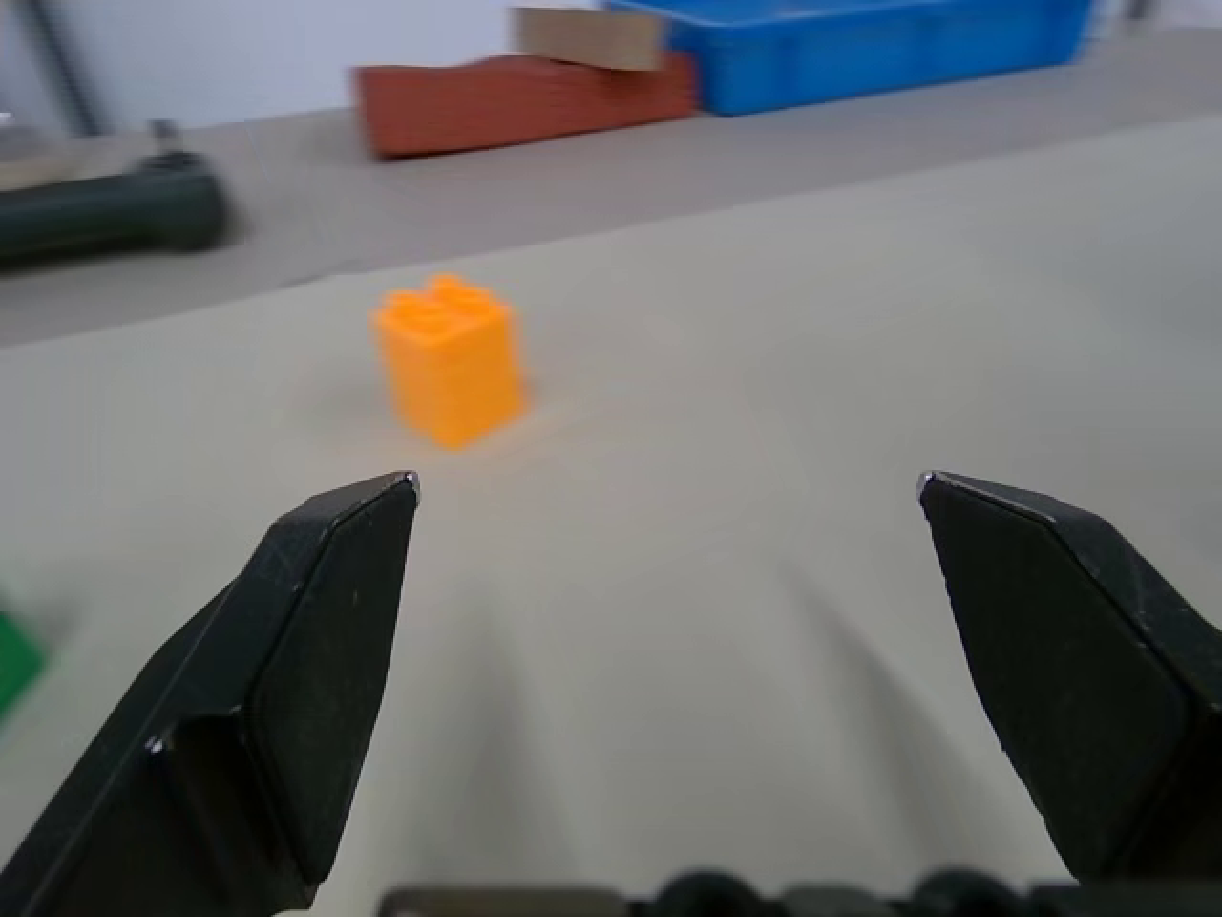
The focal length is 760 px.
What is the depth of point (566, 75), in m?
0.505
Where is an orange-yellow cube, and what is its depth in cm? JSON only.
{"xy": [447, 333], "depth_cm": 21.9}
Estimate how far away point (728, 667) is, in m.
0.160
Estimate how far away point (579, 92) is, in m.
0.513
